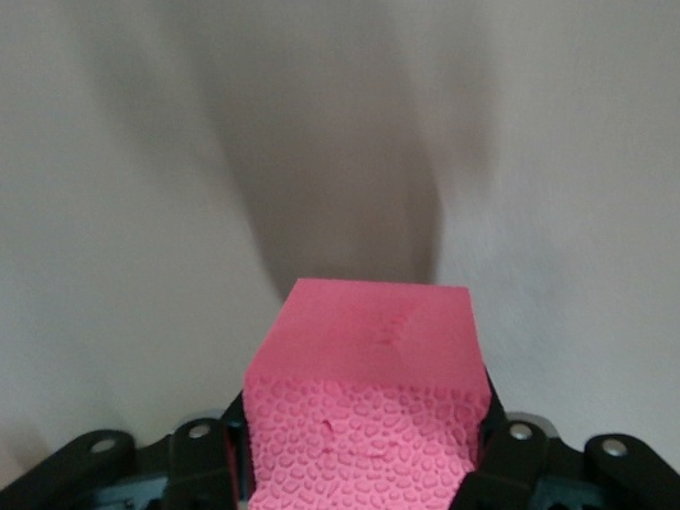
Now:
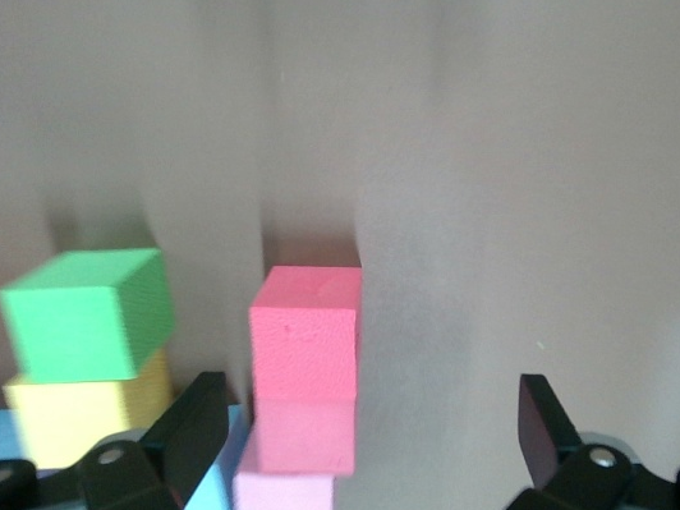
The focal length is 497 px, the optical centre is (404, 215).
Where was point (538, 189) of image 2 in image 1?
[657, 284]
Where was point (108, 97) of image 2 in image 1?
[21, 299]
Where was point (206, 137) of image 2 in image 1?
[165, 319]
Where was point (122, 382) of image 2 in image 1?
out of view
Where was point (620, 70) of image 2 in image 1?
out of view
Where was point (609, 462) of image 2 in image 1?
on the gripper
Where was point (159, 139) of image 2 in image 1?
[106, 334]
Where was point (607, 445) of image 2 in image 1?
on the gripper
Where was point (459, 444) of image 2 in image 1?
out of view
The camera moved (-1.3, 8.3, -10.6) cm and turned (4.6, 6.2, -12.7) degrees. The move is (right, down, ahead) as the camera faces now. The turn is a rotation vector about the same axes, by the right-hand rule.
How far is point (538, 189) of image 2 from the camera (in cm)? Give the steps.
Same point in image 1: (657, 284)
Lens distortion: small
Without the rotation = (657, 284) rotated by (-4.6, -6.2, 12.7) degrees = (572, 368)
Shift in y = 368 − 189 = 179 px
Pixels from centre = 368 − 215 = 153 px
Depth = (focal length × move down − pixels from centre × move ahead) / shift = (497 × 8.3 − 153 × (-10.6)) / 179 = (4125.1 − (-1621.8)) / 179 = 5746.9 / 179 = 32.1 cm
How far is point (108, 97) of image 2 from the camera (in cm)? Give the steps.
Same point in image 1: (21, 299)
Lens distortion: small
Without the rotation = (21, 299) rotated by (-4.6, -6.2, 12.7) degrees = (-93, 248)
Shift in x = -93 − 108 = -201 px
Pixels from centre = -93 − 404 = -497 px
Depth = (focal length × move right − pixels from centre × move ahead) / shift = (497 × (-1.3) − (-497) × (-10.6)) / (-201) = (-646.1 − 5268.2) / (-201) = -5914.3 / (-201) = 29.4 cm
